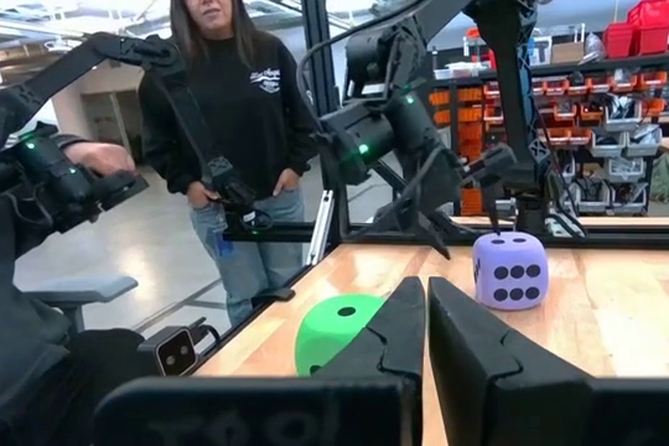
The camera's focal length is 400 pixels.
which way does the green die at 336,321 need to move to get to the purple die at 509,254? left or right?
right
Does the purple die at 509,254 have a width smaller than 200 millimeters?
yes
Vertical direction only, in the image: which way is the green die at 336,321 from the purple die at 509,254, up or down?
down
